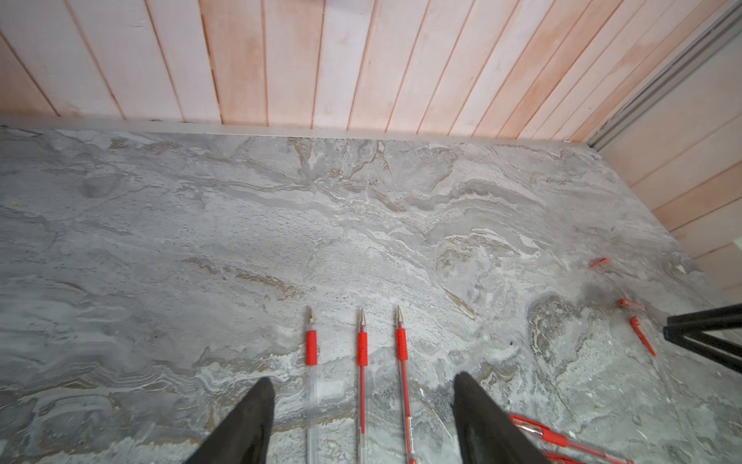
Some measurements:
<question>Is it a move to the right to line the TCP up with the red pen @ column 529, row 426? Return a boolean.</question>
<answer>True</answer>
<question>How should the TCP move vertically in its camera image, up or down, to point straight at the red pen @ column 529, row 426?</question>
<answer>Down</answer>
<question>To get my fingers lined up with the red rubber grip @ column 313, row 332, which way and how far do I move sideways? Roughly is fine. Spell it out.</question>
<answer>Five centimetres to the left</answer>
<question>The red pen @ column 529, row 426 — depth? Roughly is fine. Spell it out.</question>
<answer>Twenty-six centimetres</answer>
